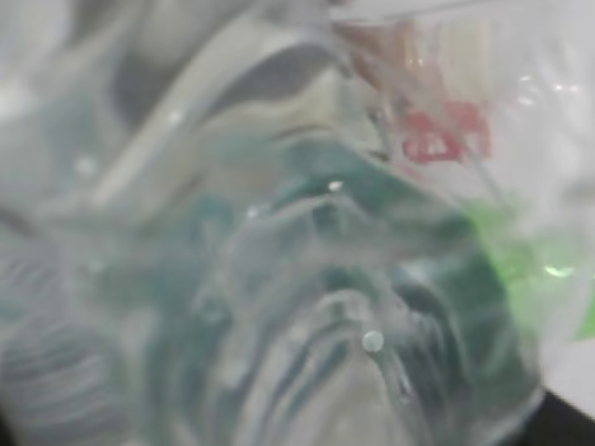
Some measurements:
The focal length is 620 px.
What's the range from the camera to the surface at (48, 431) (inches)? 3.0 inches
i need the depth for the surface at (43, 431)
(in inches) 3.0 inches
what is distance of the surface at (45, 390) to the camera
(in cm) 8.4 centimeters
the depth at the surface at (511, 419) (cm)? 8.1 centimeters
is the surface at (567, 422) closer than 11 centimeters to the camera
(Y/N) Y
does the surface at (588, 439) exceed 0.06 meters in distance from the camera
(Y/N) Y
